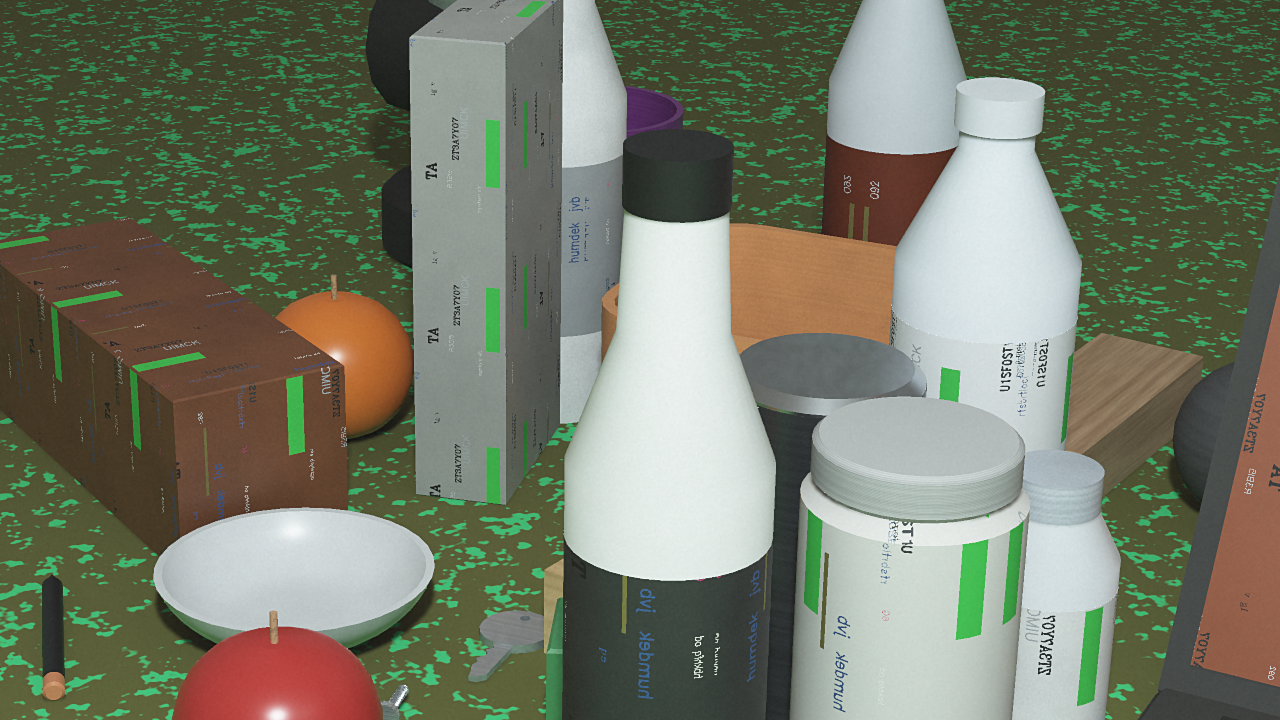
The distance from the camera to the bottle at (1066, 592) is 80.6 cm.
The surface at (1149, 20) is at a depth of 176.5 cm.
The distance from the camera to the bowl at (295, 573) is 93.9 cm.
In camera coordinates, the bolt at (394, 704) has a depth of 85.0 cm.
